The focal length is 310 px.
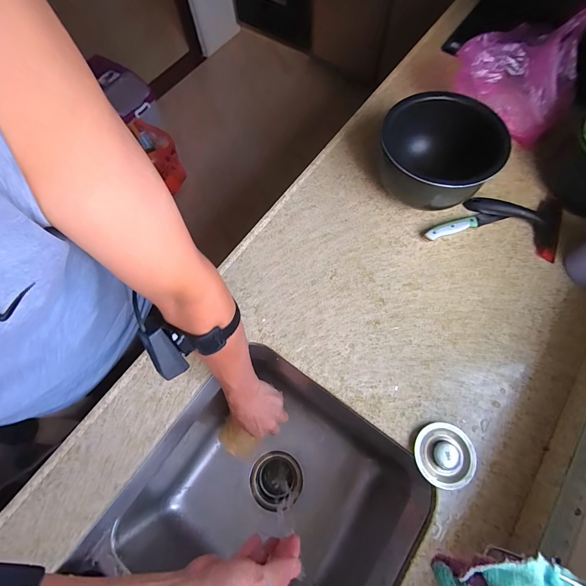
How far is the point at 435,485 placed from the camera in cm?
42.6

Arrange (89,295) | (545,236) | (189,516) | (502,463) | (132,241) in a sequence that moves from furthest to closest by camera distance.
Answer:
(189,516)
(545,236)
(502,463)
(89,295)
(132,241)

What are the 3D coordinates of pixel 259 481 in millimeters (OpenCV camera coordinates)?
(-71, 401, 651)

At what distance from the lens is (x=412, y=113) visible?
1.833ft

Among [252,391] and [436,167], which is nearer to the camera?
[252,391]

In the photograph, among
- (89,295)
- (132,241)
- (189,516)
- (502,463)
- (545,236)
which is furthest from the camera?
(189,516)

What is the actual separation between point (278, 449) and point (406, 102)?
28.33 inches

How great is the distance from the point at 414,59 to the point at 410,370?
0.71m

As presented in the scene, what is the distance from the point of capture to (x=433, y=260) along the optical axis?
55.8 centimetres

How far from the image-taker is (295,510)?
61.9cm

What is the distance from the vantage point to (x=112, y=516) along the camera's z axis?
0.47 meters

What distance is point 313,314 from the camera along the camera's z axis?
0.53 meters

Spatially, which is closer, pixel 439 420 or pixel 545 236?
pixel 439 420

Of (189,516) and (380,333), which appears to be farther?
(189,516)

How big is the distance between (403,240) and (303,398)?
1.190 feet

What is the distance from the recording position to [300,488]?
0.64m

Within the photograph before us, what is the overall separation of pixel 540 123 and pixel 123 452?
0.94 m

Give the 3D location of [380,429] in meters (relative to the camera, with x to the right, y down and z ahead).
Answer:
(0.133, 0.206, 0.463)

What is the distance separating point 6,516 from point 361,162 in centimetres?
82.4

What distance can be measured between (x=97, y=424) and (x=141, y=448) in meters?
0.08

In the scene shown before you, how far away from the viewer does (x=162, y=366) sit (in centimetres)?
35.5

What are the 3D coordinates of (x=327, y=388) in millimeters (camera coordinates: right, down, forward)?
(54, 152, 488)

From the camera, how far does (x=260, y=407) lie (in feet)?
1.65
